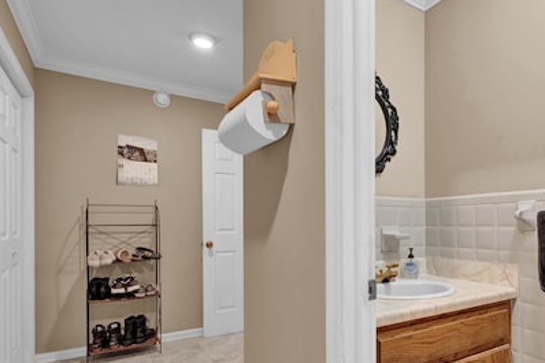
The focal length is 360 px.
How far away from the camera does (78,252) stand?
339cm

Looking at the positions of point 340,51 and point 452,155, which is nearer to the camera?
point 340,51

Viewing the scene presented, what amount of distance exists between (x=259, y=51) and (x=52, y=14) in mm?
1934

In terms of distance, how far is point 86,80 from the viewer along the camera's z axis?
3573 millimetres

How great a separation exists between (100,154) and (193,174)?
0.79m

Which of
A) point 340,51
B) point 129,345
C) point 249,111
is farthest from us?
point 129,345

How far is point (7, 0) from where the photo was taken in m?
2.53

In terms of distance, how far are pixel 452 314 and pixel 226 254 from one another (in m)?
2.84

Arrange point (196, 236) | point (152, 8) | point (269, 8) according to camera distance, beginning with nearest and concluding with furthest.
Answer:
point (269, 8)
point (152, 8)
point (196, 236)

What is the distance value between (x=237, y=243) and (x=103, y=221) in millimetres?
1219

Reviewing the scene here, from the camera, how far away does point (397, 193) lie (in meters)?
1.99

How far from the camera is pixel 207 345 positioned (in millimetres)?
3373

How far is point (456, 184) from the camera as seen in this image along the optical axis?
186 cm

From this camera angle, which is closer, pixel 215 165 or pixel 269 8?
pixel 269 8

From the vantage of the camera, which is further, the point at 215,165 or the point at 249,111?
the point at 215,165

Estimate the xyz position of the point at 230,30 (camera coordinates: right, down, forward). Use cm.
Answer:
(-26, -107, 282)

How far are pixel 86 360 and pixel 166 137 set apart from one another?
205 centimetres

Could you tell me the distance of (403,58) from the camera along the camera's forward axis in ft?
6.90

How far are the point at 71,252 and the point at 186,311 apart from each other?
1.12 m

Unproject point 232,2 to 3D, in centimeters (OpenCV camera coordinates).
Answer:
(-22, -112, 249)

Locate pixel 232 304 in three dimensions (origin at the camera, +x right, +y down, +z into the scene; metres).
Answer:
(-0.40, 1.31, 3.77)

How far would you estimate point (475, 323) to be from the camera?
1315 mm

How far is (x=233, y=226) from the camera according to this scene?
3889 mm
